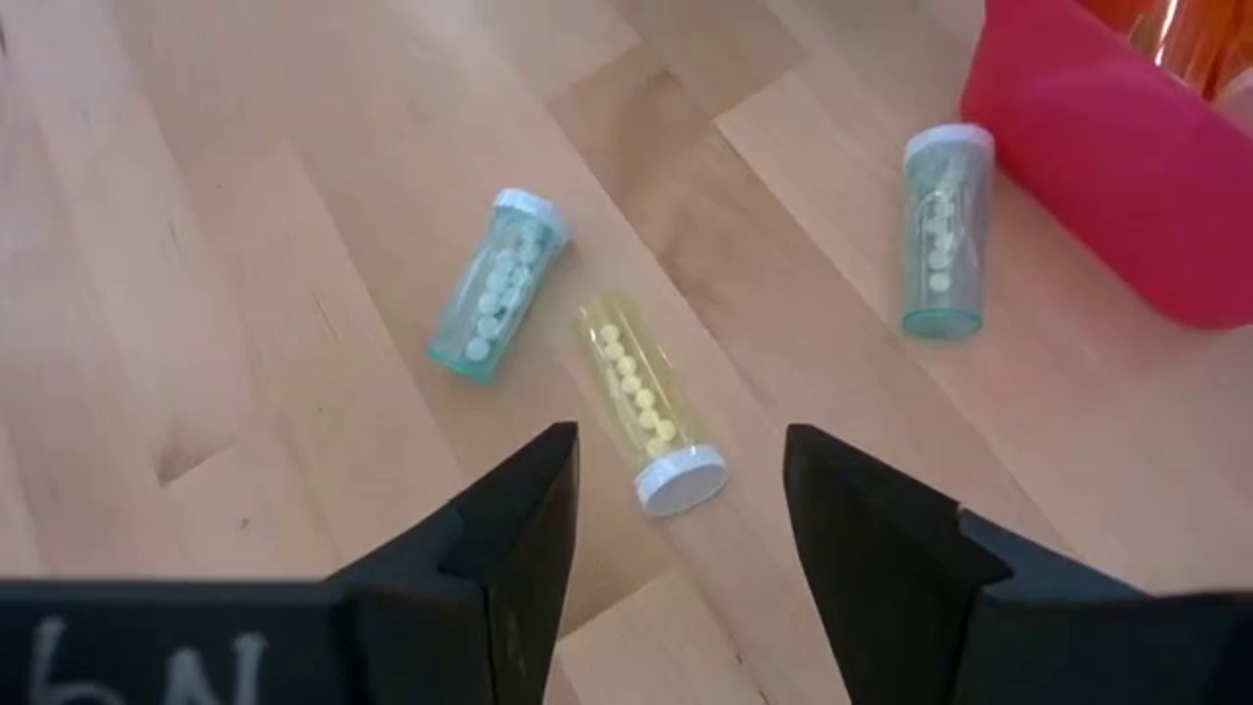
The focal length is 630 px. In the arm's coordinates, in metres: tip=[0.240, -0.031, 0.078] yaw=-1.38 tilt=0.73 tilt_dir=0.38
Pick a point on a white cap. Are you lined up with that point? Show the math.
White cap: at (680, 478)
Going straight down, the gripper lands at: (709, 510)
Offset right in the picture ≈ -0.008 m
Offset up in the picture ≈ 0.009 m
Picture right, in the arm's axes = (cos(yaw), sin(yaw)) = (cos(-1.38), sin(-1.38)) = (0.190, -0.982)
Picture up, in the arm's axes = (-sin(yaw), cos(yaw)) = (0.982, 0.190)
Move = offset right * picture right + offset up * picture up = -0.008 * (0.190, -0.982) + 0.009 * (0.982, 0.190) = (0.007, 0.010) m
Goal = tip + move = (0.240, -0.031) + (0.007, 0.010) = (0.247, -0.021) m
Distance to move = sqrt(0.007^2 + 0.010^2) = 0.012 m
Lined up (within 0.02 m)? 0.012 < 0.02, so yes
